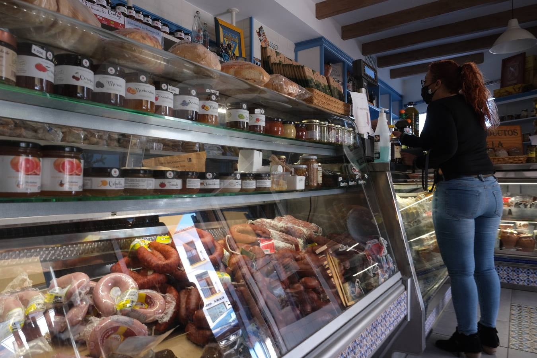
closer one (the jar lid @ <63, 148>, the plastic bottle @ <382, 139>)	the jar lid
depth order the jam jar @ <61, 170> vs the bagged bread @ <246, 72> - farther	the bagged bread
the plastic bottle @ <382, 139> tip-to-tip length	1 foot
